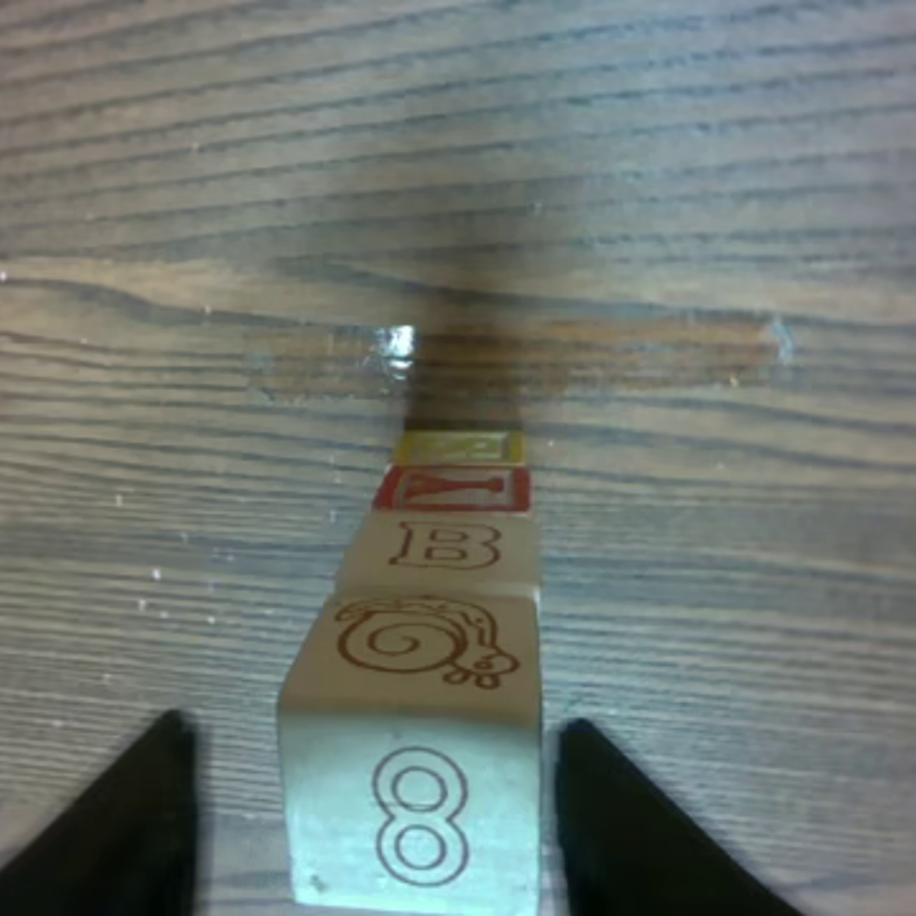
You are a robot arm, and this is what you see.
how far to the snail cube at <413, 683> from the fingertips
Looks like 1 cm.
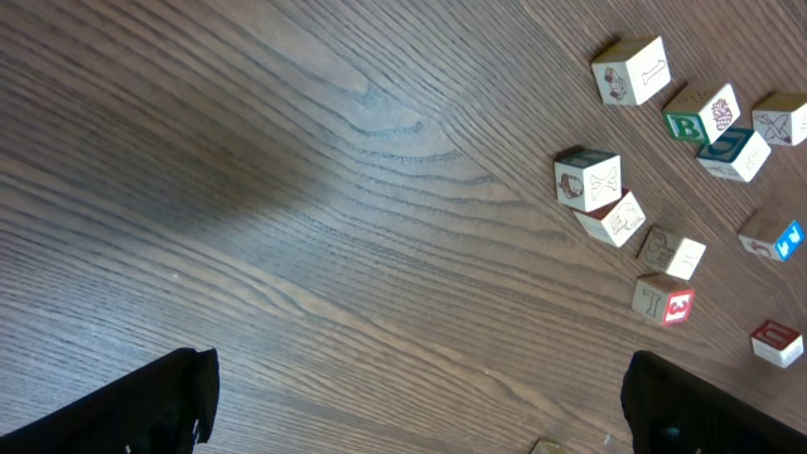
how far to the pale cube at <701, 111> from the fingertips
Looks like 30 cm.
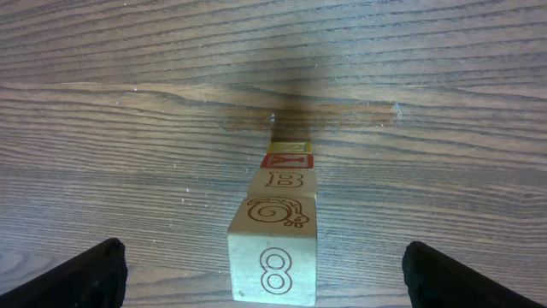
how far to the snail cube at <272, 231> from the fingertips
Looks like 1 cm.
